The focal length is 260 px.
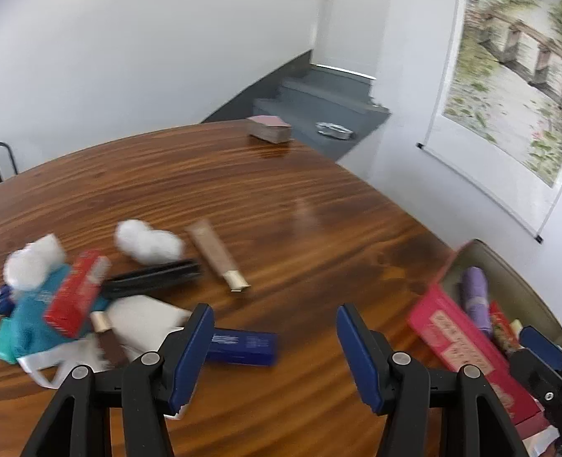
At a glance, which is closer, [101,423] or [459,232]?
[101,423]

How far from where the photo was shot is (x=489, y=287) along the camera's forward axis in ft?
0.95

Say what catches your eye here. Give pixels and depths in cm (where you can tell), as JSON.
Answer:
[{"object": "gold cap", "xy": [236, 281], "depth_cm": 24.1}, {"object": "white pouch", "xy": [144, 322], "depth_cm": 18.7}, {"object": "dark blue tube", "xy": [242, 346], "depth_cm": 18.4}, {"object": "long black case", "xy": [152, 278], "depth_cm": 21.7}, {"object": "red tube", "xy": [77, 293], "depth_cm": 16.2}, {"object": "teal cloth bag", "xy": [34, 319]}]

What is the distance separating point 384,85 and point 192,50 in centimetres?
126.1

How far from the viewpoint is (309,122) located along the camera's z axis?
1.47 m

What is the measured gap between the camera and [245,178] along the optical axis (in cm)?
43.9

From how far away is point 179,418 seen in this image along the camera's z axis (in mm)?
144

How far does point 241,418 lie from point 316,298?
0.472 feet

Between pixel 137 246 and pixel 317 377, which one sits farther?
pixel 137 246

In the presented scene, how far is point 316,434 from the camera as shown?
149 millimetres

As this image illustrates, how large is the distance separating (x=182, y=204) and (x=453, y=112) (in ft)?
4.11

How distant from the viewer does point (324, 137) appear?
4.192 ft

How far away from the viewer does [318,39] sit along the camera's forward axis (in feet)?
5.47

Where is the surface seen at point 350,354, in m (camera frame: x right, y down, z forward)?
(0.028, 0.050, 0.090)

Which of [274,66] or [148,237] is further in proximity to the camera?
[274,66]

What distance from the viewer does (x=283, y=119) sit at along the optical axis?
1553mm

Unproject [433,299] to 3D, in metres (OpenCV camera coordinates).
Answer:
(0.150, 0.067, 0.212)

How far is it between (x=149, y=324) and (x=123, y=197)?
255mm
